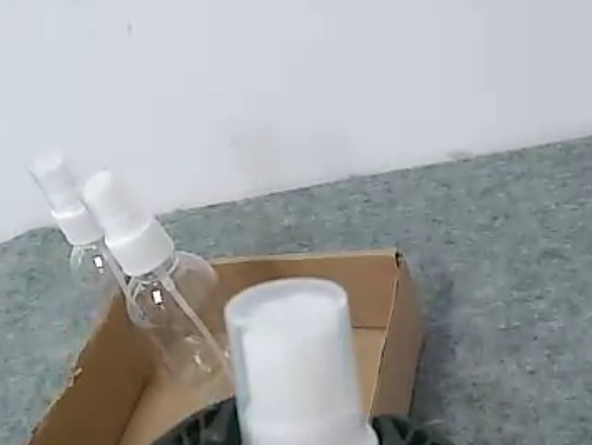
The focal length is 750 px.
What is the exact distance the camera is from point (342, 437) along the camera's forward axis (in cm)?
11.9

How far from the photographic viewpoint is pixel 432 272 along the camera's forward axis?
0.505 meters

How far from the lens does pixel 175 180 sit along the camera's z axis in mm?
669

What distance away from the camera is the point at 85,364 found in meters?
0.445

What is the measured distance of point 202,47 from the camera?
581 mm

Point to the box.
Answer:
(379, 322)

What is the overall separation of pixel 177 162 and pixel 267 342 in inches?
21.82

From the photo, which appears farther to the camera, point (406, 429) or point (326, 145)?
point (326, 145)

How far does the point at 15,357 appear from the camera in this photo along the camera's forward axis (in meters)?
0.598

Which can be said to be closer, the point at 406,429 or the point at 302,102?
the point at 406,429

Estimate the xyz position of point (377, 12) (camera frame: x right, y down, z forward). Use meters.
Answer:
(0.059, -0.150, 0.548)

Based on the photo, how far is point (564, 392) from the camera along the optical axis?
39.1 cm

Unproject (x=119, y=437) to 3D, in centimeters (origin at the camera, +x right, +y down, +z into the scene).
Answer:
(-10.7, 13.1, 45.8)

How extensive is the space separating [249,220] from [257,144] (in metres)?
0.065

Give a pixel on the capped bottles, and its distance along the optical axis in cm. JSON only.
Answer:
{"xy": [145, 265], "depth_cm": 38.8}

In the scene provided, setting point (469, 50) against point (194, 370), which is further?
point (469, 50)

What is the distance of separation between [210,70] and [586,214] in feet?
0.979

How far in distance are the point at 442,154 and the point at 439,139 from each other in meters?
0.015

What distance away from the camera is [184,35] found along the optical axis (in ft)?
1.893
